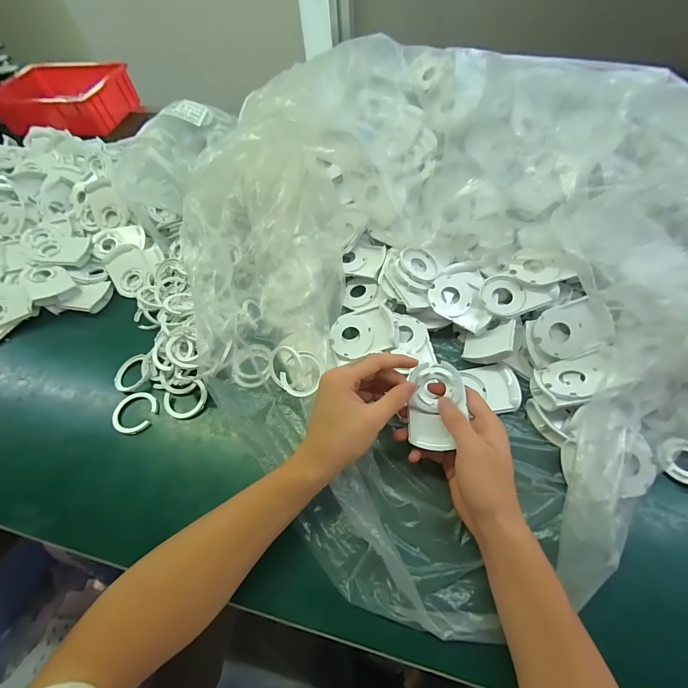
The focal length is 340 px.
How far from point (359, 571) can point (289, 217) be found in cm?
40.8

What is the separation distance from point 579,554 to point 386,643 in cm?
18.1

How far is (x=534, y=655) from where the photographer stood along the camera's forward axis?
0.792 feet

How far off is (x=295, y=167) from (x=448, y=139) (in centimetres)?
20.9

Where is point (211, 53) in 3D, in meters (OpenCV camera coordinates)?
(-0.553, -1.211, 1.427)

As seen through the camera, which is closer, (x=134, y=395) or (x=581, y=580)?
(x=581, y=580)

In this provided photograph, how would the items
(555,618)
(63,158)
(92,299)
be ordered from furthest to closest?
(63,158) > (92,299) > (555,618)

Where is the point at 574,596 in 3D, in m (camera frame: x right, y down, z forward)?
(0.189, 0.207, 0.280)

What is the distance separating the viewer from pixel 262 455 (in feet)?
1.182

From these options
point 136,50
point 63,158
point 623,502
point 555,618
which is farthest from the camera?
point 136,50

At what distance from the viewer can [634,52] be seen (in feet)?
4.621

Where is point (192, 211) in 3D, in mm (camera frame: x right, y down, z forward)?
(-188, -165, 424)

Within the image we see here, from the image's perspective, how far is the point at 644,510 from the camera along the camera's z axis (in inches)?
12.72

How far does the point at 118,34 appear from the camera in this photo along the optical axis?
49.37 inches

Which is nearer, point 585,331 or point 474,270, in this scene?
point 585,331

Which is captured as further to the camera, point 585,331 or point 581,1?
point 581,1

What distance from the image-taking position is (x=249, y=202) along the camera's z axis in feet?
1.464

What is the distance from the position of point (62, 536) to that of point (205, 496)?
145mm

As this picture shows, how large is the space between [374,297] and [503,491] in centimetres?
27.4

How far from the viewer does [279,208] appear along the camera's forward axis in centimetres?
44.4

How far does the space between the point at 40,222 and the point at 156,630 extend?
666 mm

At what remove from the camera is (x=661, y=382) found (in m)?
0.340

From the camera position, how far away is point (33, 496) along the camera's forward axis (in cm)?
37.2
